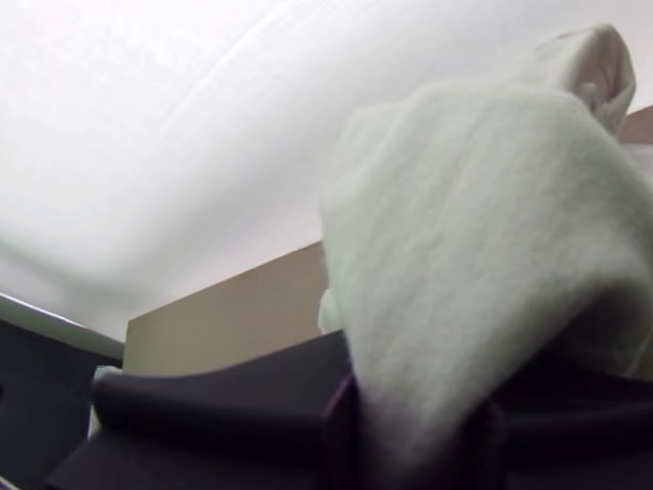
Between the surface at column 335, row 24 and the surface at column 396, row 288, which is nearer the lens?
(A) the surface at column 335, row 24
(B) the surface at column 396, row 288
(B) the surface at column 396, row 288

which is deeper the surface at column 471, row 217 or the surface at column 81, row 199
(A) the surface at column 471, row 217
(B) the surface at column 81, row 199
(B) the surface at column 81, row 199

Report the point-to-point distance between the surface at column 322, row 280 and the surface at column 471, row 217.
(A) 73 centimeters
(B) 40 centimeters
(B) 40 centimeters

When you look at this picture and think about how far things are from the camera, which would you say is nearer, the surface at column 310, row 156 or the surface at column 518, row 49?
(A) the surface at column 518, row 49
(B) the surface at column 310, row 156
(A) the surface at column 518, row 49

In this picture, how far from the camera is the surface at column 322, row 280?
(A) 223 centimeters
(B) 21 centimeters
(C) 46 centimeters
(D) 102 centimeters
(C) 46 centimeters

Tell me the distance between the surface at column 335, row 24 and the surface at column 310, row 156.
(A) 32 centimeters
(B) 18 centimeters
(B) 18 centimeters

